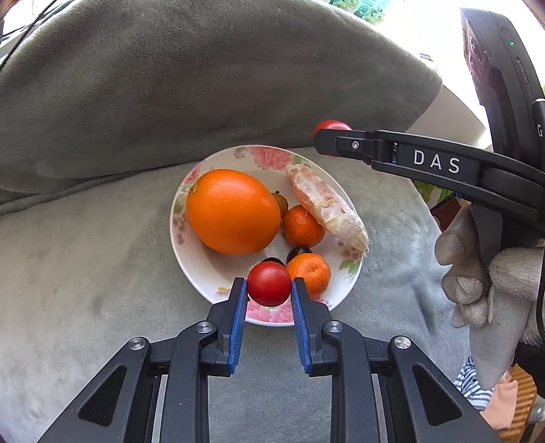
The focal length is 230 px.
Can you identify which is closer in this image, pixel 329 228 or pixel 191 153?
pixel 329 228

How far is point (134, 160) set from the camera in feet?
0.63

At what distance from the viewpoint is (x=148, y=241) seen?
7.07 inches

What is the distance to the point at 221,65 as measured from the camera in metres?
0.15

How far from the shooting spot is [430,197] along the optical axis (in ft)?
2.00

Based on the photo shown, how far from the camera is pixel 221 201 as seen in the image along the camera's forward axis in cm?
14.8

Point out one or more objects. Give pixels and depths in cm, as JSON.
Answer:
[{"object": "small red tomato", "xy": [268, 283], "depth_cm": 11.1}, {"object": "flowered white plate", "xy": [197, 271], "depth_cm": 15.7}]

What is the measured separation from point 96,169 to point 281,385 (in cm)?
26.5

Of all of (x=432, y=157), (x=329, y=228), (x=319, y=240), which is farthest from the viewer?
(x=319, y=240)

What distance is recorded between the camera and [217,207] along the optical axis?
0.484 ft

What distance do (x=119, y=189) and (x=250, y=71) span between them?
17.3cm

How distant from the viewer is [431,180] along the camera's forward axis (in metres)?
0.07

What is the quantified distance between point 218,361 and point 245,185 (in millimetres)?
119

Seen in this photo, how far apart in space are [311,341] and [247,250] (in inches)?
4.10

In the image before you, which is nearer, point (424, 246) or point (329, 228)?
point (329, 228)

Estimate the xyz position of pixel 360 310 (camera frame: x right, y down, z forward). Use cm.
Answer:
(9.0, 9.0, 20.5)

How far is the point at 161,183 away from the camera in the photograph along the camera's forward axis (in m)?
0.21

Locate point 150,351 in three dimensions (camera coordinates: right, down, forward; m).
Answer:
(-0.044, 0.046, 0.062)
